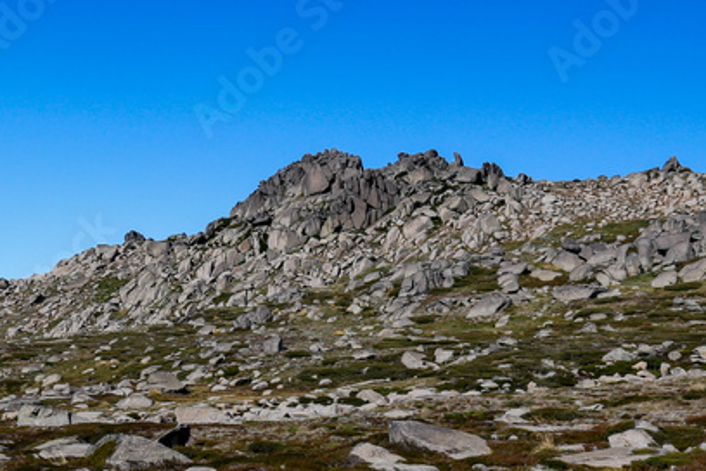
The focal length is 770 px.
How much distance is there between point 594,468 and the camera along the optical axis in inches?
2011

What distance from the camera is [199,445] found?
212 feet

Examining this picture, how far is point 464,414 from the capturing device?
7724cm

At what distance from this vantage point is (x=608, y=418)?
72442mm

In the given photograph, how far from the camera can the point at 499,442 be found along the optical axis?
209 ft

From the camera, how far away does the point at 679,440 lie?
60.9 m

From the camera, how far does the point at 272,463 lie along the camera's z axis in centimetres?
5359

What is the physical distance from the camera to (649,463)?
51.5m

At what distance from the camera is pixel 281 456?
5786 cm
